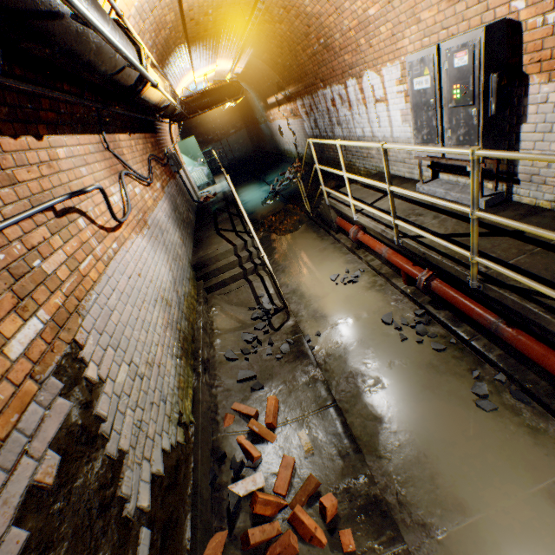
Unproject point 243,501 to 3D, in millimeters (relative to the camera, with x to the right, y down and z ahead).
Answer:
(-298, 1947, 2410)

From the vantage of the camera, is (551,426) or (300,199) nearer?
(551,426)

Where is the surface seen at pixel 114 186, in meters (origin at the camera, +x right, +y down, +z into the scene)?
(-2.04, -1.15, 3.48)

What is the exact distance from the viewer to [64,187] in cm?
235

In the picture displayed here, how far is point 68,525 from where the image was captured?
1.32 m

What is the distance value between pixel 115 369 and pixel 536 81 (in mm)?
4658

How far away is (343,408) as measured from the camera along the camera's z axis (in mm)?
3178

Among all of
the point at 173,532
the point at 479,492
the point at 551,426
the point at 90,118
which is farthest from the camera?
the point at 90,118

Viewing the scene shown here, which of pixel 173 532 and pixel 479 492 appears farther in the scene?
pixel 479 492

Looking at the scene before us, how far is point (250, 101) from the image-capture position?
1623cm

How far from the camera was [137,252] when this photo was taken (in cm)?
339

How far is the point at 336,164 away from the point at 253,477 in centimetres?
809

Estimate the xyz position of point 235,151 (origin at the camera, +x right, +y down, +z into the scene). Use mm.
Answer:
(-2811, -8433, 18547)

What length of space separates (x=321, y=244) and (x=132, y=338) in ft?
15.9

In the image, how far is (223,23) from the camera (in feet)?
19.3

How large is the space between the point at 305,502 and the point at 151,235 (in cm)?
376

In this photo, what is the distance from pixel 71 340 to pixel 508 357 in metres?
3.87

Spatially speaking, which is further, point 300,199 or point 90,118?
point 300,199

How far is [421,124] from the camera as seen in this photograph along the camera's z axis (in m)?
4.00

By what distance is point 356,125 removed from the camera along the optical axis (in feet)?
20.5

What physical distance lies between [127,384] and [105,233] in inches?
60.2

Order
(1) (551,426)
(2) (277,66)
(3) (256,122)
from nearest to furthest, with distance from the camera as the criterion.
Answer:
1. (1) (551,426)
2. (2) (277,66)
3. (3) (256,122)

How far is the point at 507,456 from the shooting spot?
7.67 ft
